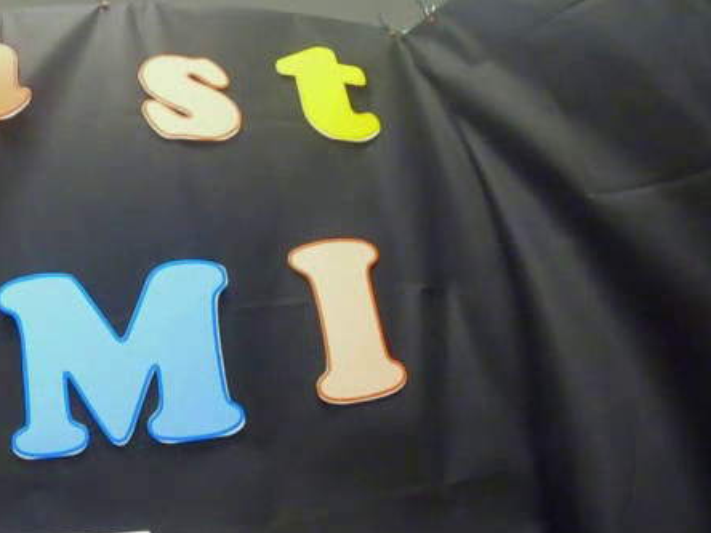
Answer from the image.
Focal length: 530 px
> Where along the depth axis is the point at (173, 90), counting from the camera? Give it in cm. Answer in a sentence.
The point at (173, 90) lies at roughly 87.4 centimeters from the camera.
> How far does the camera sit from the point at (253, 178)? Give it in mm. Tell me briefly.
The depth of the point at (253, 178) is 886 millimeters.
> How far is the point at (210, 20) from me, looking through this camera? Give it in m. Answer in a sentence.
The distance between the lens and the point at (210, 20) is 0.997 meters.
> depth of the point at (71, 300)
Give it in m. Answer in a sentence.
The estimated depth of the point at (71, 300) from the camera is 0.665 meters.
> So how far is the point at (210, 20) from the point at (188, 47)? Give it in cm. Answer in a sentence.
The actual distance between the point at (210, 20) and the point at (188, 47) is close to 13.0 centimeters.
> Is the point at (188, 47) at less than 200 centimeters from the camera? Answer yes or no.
Yes
